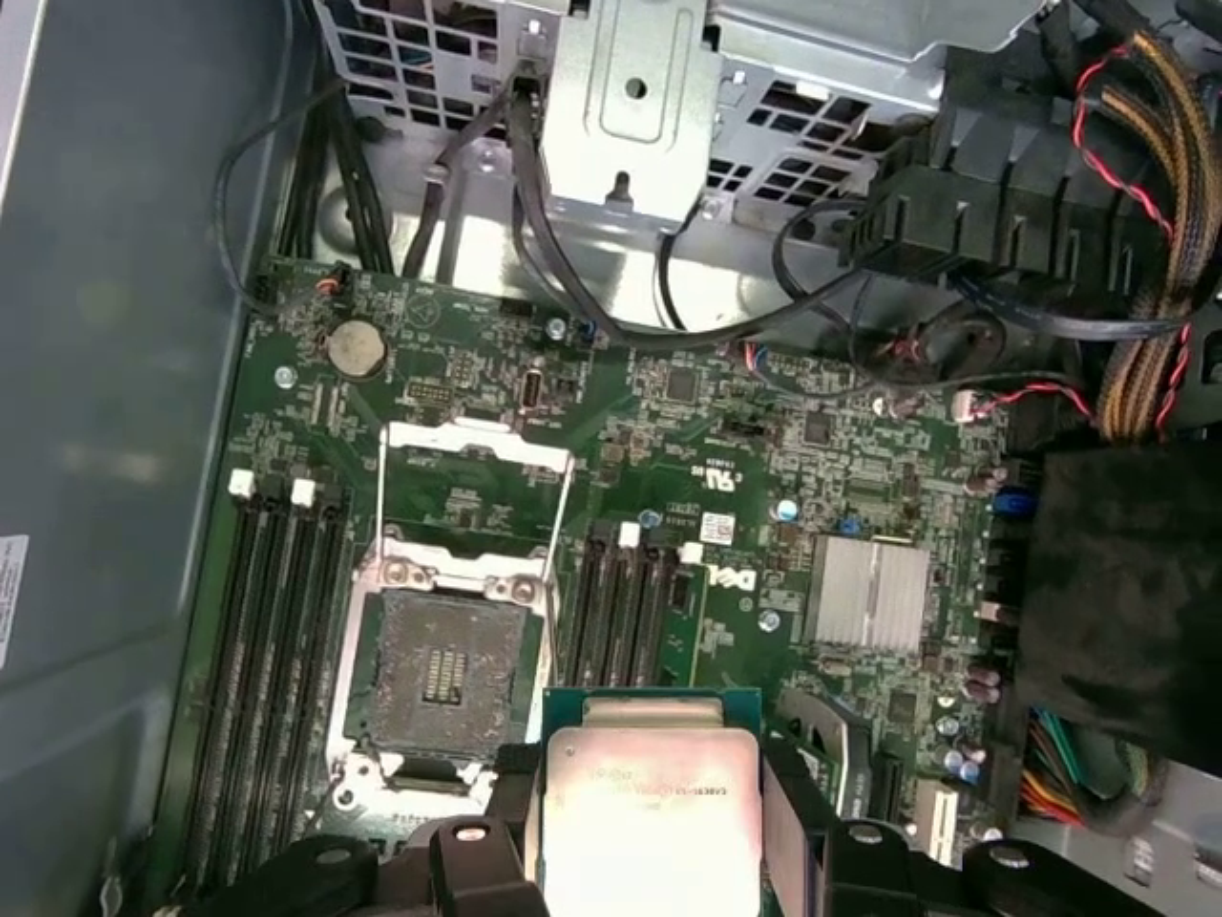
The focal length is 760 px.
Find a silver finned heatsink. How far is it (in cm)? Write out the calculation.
Location: (871, 589)
Edge pixels: (812, 587), (923, 603)
Apparent span = sqrt((923 - 812)**2 + (603 - 587)**2) = 112 px
Physical span ~ 4.5 cm
Depth = focal length * physical span / apparent span = 760 * 4.5 / 112 = 30.5 cm
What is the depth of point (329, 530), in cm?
27.1
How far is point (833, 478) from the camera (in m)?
0.305
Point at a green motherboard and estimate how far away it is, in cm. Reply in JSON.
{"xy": [669, 411], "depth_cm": 29.7}
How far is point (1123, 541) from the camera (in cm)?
24.8
